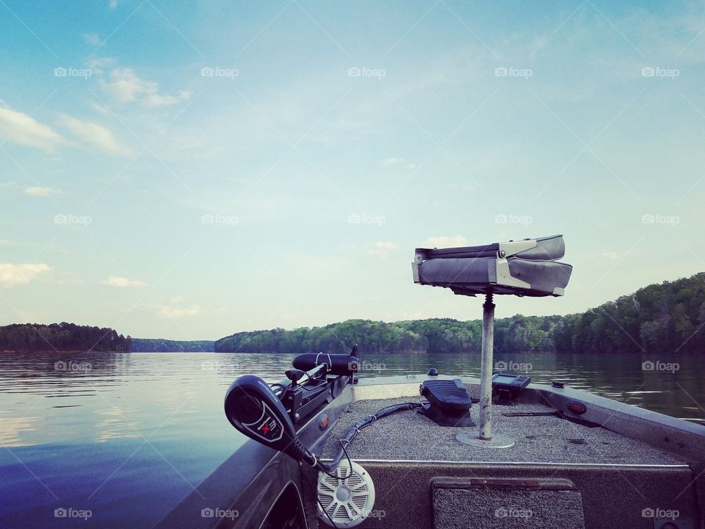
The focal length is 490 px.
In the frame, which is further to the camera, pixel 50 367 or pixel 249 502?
pixel 50 367

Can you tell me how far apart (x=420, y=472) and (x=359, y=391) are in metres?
2.36

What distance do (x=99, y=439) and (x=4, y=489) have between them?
5.12 meters

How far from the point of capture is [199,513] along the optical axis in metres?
1.50

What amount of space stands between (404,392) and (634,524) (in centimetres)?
262

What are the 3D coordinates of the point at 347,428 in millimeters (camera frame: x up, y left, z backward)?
(-1031, 30, -3090)

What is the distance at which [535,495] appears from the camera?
2.11m

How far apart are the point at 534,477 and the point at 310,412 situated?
4.23 feet

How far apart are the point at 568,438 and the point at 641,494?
2.17 feet

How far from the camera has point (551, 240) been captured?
8.70ft

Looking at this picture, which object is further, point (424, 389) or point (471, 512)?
point (424, 389)

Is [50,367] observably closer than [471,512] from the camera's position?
No

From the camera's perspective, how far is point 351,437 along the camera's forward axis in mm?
2668

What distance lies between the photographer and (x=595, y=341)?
61.4m

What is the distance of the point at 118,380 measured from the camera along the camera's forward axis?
34312mm

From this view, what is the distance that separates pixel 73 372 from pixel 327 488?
170 feet

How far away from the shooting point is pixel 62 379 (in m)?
35.1

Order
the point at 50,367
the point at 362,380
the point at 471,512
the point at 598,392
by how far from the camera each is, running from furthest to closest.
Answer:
1. the point at 50,367
2. the point at 598,392
3. the point at 362,380
4. the point at 471,512

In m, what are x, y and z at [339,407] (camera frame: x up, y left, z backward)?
(-1.08, 0.10, -3.73)

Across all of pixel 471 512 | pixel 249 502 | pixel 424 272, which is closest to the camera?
pixel 249 502

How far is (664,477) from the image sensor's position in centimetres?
219

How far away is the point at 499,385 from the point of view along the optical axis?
438cm

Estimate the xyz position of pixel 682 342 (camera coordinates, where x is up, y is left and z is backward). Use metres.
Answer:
(-8.10, -34.51, -51.44)
